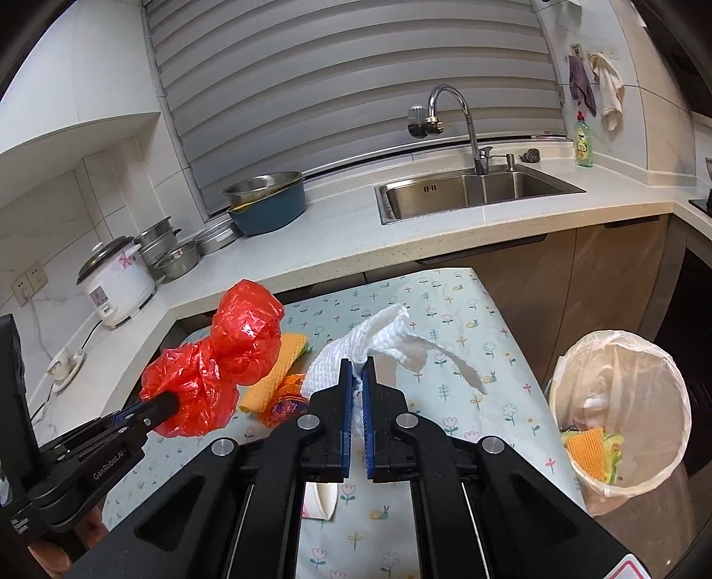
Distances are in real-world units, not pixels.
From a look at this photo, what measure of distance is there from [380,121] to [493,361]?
0.937 metres

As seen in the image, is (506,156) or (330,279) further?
(506,156)

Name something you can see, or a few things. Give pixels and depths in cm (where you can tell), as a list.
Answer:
- white textured cloth (383, 343): 13.3 cm
- pale liner (623, 401)

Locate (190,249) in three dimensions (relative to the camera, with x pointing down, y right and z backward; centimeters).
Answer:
(-16.6, -55.3, -78.1)

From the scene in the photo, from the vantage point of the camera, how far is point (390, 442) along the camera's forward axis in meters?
0.075

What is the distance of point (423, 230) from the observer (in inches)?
20.32

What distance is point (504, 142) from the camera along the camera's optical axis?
0.854 m

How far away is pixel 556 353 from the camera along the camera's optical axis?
27.51 inches

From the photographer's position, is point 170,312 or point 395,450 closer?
point 395,450

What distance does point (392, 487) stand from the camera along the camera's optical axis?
22.3cm

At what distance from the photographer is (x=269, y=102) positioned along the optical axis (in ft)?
2.667

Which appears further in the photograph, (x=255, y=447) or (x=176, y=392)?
(x=176, y=392)

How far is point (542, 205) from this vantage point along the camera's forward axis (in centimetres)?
48.9

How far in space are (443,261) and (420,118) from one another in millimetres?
436

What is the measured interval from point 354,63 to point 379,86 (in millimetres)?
134

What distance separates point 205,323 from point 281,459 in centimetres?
66.1

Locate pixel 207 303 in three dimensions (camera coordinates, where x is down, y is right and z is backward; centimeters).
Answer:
(0.9, -35.1, -57.8)

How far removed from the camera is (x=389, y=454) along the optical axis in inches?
2.77
